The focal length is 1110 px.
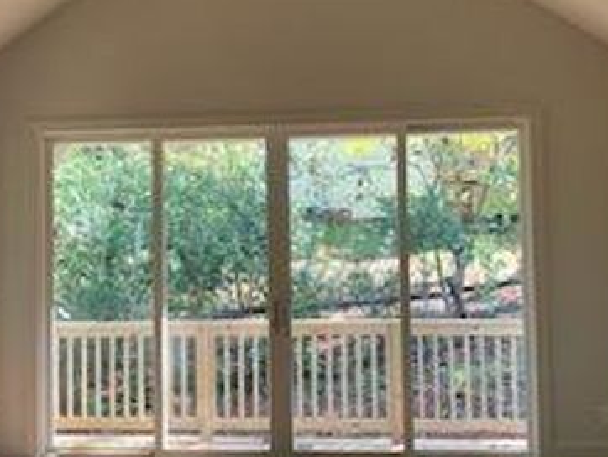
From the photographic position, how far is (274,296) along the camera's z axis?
6939 mm

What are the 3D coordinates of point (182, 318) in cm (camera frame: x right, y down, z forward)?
(-78, 57, 706)

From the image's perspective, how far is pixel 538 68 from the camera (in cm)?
676

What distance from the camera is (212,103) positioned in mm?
6926

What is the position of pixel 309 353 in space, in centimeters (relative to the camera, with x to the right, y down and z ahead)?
(3, 78, 695)

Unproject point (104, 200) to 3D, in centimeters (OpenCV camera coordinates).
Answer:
(-130, -18, 715)

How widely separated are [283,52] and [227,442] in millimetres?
2470

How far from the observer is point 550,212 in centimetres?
675

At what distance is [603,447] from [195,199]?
9.53 ft

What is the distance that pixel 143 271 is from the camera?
23.3 feet

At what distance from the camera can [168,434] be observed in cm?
703

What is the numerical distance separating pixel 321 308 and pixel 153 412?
1.26 metres

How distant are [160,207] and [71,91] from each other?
939 millimetres

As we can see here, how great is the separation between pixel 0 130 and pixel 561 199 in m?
3.56

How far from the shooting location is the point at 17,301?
702cm

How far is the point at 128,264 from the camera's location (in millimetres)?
7105

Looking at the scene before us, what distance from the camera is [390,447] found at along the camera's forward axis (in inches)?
270

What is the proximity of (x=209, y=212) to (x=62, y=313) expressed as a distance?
116 cm
